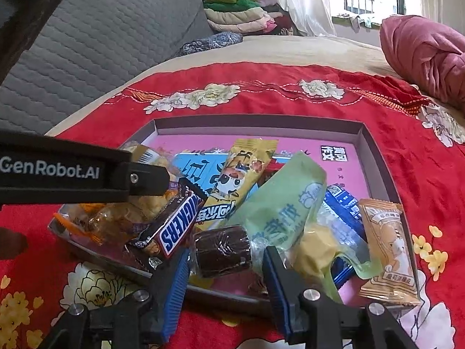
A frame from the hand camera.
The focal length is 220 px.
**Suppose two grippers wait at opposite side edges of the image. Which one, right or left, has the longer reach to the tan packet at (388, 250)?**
left

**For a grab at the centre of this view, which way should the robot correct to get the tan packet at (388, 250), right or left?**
right

